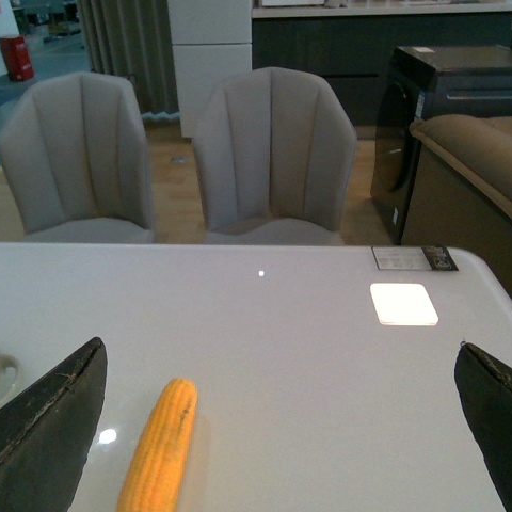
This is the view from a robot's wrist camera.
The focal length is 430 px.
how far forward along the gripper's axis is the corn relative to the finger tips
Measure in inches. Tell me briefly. 5.6 inches ahead.
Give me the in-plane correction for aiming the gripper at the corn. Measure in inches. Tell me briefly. Move the gripper 3.4 inches left and 10.6 inches down.
